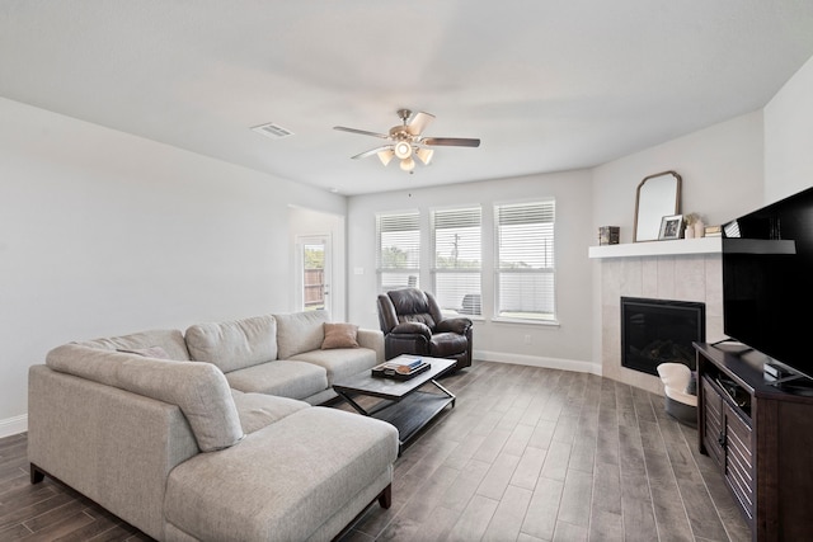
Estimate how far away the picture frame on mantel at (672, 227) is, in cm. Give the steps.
Opposite edges: (659, 229), (683, 229)
True size ≈ 24.5 cm
Size in pixels = 683 − 659 = 24 px
Focal length ≈ 370 px
Depth = focal length × true size / size in pixels = 370 × 24.5 / 24 = 377.7 cm
